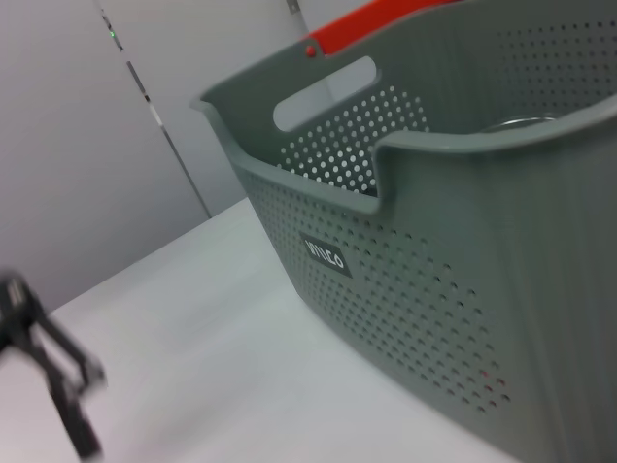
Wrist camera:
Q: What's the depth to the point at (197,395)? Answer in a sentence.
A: From where the picture was taken, the point at (197,395) is about 45.9 cm away.
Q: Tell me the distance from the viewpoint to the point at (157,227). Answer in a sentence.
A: The z-distance from the camera to the point at (157,227) is 84.6 cm.
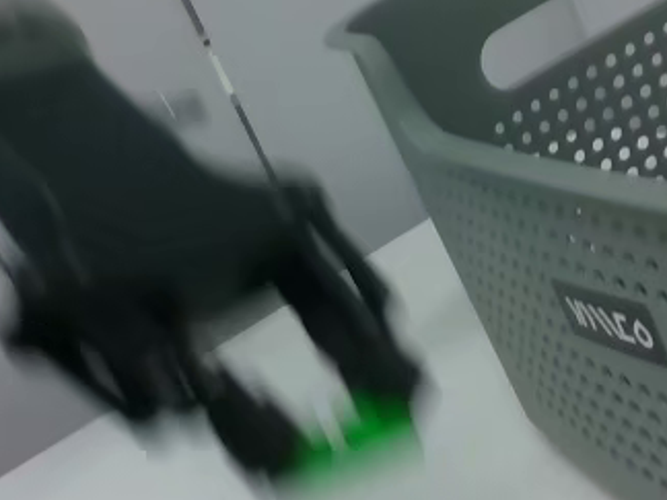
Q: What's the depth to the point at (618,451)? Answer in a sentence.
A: From where the picture was taken, the point at (618,451) is about 43.1 cm away.
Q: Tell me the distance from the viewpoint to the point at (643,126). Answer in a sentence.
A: The z-distance from the camera to the point at (643,126) is 55.9 cm.
